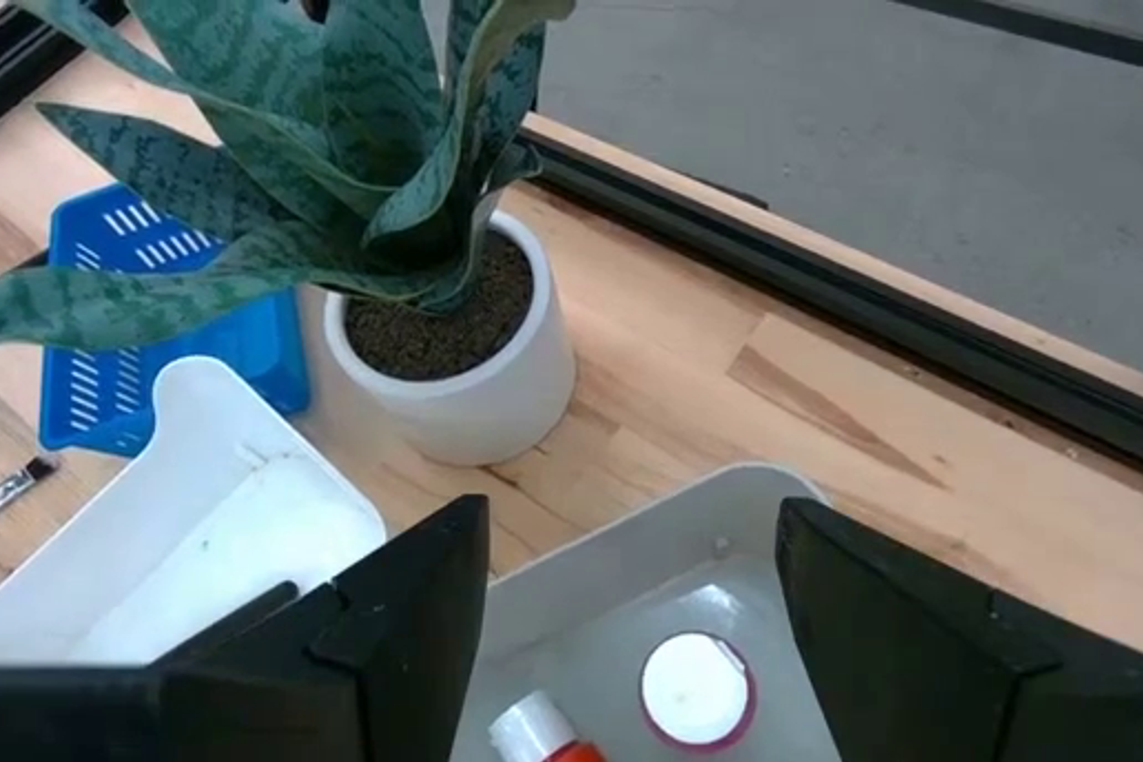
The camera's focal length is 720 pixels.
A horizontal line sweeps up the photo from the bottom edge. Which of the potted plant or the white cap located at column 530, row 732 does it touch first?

The white cap

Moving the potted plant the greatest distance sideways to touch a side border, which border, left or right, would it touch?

Right

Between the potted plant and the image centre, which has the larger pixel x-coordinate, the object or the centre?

The centre

